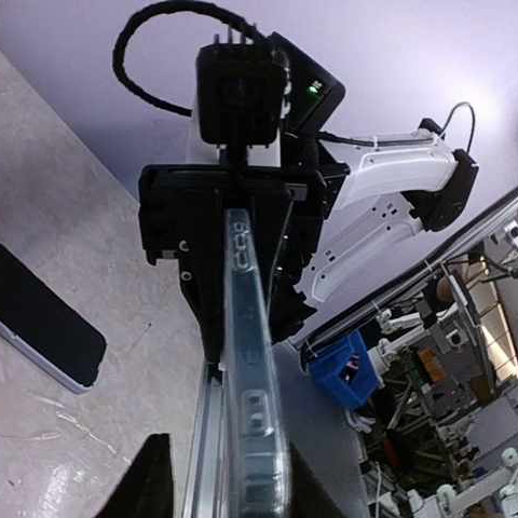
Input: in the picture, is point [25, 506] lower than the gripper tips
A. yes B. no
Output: A.
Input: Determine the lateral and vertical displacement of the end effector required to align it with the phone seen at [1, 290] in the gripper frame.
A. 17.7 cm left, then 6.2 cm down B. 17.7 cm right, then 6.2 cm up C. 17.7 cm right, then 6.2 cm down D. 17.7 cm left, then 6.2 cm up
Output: A.
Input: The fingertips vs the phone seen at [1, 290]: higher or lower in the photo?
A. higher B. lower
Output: B.
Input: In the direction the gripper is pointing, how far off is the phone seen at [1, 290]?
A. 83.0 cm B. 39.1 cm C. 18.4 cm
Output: C.
